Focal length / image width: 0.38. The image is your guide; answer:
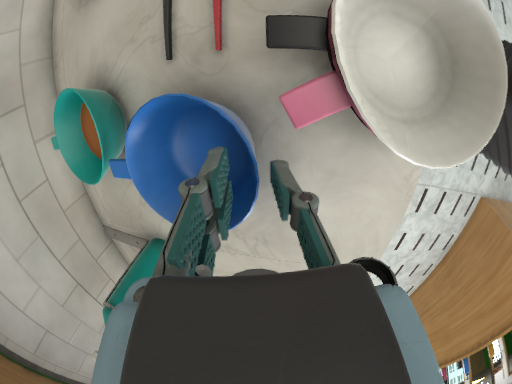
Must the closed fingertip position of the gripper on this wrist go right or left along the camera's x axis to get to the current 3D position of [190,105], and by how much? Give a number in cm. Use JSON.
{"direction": "left", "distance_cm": 5.7}

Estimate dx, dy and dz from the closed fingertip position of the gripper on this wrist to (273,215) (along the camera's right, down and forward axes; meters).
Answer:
(0.025, 0.033, 0.103)

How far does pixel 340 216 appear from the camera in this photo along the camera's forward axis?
21.5cm

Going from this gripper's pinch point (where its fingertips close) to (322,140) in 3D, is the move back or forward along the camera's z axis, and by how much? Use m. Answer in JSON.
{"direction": "forward", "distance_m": 0.041}

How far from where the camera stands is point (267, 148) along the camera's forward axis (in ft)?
0.63

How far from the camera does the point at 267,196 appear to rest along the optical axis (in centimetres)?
22.2

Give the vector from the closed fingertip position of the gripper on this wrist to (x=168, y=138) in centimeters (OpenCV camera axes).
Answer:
(-9.2, -5.4, 6.2)

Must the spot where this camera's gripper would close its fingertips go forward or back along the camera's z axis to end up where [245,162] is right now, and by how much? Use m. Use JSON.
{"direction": "forward", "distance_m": 0.065}

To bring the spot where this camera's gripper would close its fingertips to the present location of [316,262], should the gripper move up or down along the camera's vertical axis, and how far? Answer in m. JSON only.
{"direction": "down", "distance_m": 0.032}

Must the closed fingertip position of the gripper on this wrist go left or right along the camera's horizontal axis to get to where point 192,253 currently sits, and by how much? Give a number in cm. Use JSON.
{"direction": "left", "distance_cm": 2.0}

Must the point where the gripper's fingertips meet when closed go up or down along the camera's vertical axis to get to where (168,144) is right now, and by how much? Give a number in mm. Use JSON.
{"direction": "up", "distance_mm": 48}

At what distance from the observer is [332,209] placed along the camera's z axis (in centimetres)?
21.3

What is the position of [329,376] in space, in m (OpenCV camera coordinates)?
(0.007, 0.017, 0.011)

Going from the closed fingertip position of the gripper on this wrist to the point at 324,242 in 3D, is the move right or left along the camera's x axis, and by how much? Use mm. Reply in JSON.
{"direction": "right", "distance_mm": 31}

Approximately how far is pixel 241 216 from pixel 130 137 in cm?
12.4

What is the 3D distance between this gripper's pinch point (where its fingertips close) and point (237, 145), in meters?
0.07

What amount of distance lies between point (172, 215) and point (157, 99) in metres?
0.12

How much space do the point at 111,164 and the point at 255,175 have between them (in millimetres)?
158

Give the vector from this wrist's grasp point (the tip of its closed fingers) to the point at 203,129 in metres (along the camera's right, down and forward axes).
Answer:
(-0.051, -0.059, 0.057)

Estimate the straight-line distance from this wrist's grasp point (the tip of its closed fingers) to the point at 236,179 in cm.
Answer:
7.9
